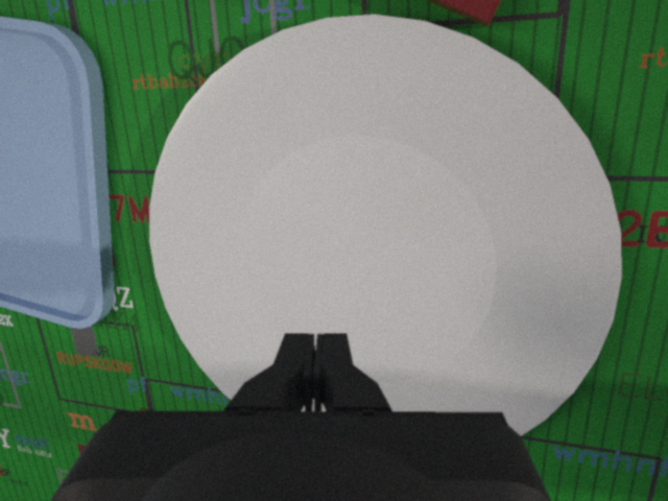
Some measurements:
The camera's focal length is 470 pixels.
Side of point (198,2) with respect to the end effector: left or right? Left, I think.
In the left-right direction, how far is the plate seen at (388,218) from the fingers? 3.5 cm right, roughly.
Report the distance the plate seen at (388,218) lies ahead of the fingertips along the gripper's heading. 9.1 cm or so.
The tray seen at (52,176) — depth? It's 30.9 cm away.
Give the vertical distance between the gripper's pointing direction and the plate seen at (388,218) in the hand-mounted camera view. Around 2.4 cm up, I think.
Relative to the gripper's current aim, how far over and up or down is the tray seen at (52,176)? Move 18.2 cm left and 3.2 cm up.
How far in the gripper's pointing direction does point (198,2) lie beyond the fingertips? It's 12.7 cm.
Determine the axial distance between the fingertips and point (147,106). 13.5 cm from the fingertips.
